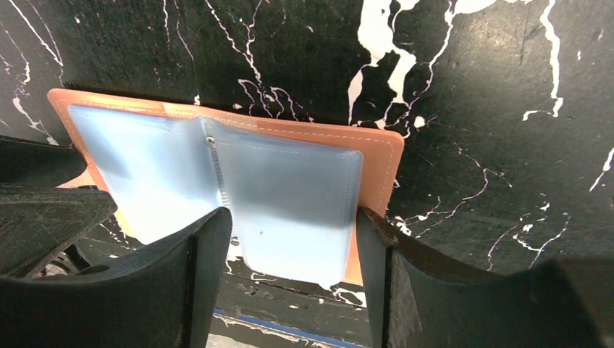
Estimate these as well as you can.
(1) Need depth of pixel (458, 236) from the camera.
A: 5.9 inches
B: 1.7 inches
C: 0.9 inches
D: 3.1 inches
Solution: A
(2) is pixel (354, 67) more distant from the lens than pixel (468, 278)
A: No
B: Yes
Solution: B
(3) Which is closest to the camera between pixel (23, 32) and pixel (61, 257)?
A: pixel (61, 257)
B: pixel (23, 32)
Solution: B
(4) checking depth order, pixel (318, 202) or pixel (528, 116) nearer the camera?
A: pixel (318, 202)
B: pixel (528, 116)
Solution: B
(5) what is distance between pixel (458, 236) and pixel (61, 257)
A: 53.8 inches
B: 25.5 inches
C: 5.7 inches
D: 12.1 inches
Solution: D
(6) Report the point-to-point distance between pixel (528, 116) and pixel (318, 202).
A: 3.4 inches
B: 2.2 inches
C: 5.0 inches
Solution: A
